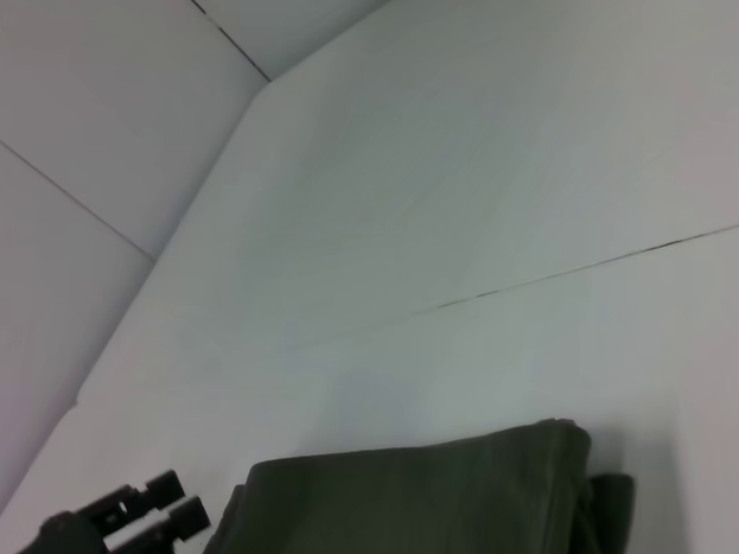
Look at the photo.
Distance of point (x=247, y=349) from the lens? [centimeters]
61.8 centimeters
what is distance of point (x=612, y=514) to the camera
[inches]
11.4 inches
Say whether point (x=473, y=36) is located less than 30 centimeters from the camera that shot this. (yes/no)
No
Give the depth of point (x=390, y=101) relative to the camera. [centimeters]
75.2 centimeters
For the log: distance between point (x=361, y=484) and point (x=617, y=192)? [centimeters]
22.0 centimeters
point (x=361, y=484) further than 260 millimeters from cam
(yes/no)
Yes
